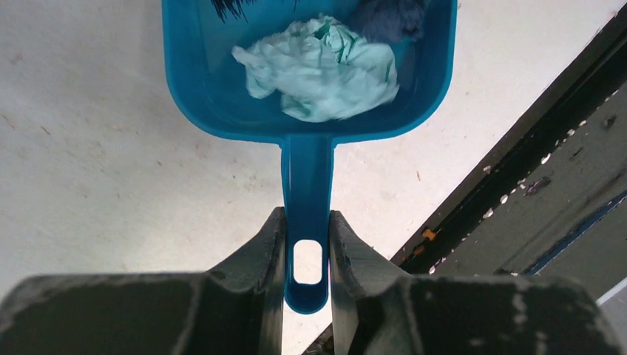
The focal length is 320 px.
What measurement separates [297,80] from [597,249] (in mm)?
236

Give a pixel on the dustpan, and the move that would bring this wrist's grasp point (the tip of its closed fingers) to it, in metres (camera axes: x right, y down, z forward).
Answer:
[185, 74], offset (-0.052, -0.060, -0.020)

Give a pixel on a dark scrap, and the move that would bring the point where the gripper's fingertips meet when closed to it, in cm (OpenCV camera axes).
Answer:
(388, 16), offset (3.1, -8.3, -2.2)

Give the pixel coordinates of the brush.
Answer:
(229,6)

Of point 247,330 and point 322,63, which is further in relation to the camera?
point 322,63

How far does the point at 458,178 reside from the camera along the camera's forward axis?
0.647 feet

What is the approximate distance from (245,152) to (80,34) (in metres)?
0.100

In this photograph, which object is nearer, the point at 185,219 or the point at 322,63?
the point at 322,63

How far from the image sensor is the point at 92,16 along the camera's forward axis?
0.156 m

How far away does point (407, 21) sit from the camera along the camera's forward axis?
126 millimetres

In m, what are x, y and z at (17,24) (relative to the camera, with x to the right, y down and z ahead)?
(-0.147, -0.076, 0.156)

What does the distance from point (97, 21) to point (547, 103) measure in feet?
0.811

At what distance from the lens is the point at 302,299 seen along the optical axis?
0.139m

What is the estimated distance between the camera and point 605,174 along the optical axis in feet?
0.644

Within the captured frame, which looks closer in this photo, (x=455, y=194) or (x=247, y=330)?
(x=247, y=330)

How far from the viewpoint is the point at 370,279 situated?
0.070 m

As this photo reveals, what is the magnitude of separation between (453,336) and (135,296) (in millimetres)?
32

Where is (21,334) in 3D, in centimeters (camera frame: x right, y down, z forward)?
(-2.8, 1.5, 3.0)

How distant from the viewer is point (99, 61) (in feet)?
0.537

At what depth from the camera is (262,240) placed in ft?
0.332
